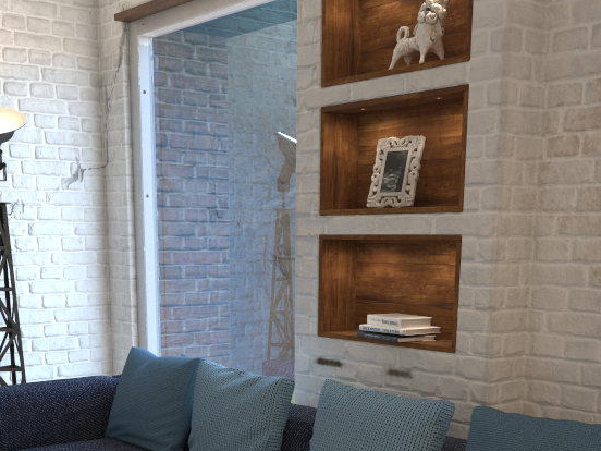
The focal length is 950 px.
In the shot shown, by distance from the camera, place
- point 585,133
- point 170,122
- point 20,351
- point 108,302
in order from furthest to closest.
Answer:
1. point 108,302
2. point 170,122
3. point 20,351
4. point 585,133

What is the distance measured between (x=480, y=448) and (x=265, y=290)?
76.6 inches

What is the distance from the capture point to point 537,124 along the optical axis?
308 centimetres

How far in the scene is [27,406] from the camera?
3.82 meters

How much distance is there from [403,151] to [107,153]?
222cm

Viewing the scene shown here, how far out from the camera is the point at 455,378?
307cm

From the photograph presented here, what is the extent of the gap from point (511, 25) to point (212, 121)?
6.28 ft

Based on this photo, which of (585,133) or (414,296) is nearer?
(585,133)

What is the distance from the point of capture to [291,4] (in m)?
4.18

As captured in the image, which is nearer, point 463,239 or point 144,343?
point 463,239

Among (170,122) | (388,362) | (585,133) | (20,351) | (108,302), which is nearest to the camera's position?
(585,133)

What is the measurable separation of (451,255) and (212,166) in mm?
1620

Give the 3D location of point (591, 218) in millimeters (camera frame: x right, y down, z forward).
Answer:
(858, -14, 2928)

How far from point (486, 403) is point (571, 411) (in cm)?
26

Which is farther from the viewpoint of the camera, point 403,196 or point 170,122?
point 170,122

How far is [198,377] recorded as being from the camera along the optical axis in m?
3.59

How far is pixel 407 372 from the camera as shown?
3.24 metres

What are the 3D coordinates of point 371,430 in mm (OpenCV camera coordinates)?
(214, 593, 2769)

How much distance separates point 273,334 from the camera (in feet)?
14.0

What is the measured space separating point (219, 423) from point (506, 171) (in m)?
1.30

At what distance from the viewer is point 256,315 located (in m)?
4.35

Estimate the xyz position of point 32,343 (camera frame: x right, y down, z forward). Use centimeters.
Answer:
(-140, 60, 492)

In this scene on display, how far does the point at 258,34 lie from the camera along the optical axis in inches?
171
